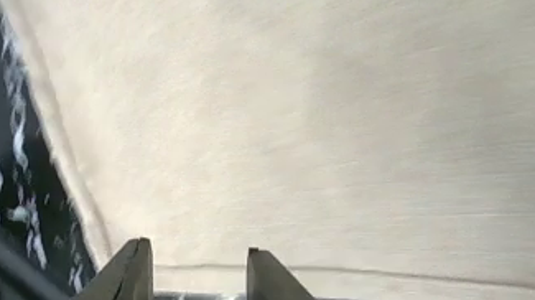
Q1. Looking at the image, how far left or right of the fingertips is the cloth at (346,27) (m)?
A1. 0.044 meters to the right

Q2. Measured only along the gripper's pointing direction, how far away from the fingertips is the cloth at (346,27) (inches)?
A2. 2.8 inches

